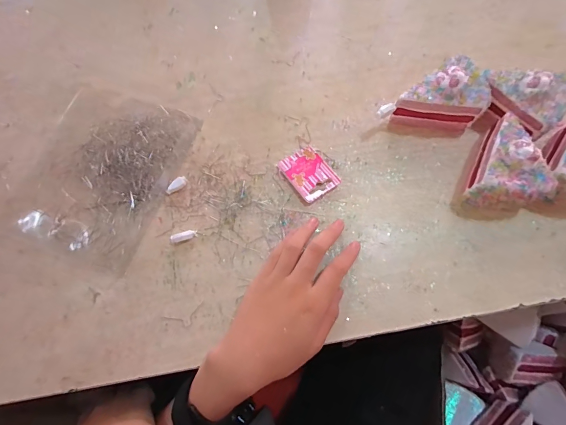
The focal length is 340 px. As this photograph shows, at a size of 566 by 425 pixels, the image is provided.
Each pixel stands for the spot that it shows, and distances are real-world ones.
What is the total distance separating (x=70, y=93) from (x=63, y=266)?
0.214m

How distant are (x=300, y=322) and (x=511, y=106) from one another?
302 mm

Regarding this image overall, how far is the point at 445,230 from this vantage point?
0.359 meters

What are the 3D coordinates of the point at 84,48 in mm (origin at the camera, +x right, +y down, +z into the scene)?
(-257, -212, 423)

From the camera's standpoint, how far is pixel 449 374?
1.672ft

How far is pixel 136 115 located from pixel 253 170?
0.507ft

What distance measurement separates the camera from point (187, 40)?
1.414 feet

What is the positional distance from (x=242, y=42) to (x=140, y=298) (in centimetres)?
33.2

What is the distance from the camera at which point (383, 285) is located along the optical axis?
34.0cm

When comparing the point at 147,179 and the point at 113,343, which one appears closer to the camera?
the point at 113,343

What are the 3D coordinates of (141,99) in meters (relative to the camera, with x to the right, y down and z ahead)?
(-0.173, -0.138, 0.403)

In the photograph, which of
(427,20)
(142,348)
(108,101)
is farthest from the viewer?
(427,20)

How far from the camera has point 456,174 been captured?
0.379 meters

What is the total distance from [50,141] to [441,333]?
562 millimetres

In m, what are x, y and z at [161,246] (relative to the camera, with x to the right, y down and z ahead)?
(-0.127, 0.035, 0.346)

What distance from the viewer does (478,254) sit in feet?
1.155

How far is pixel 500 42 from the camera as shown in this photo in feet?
1.426

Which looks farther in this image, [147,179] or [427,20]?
[427,20]

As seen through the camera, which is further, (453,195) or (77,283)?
(453,195)

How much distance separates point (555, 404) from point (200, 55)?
64.7 cm

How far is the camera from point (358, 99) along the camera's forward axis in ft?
1.336

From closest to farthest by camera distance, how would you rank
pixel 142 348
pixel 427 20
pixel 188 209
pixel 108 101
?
pixel 142 348 → pixel 188 209 → pixel 108 101 → pixel 427 20

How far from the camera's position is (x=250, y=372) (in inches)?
10.79
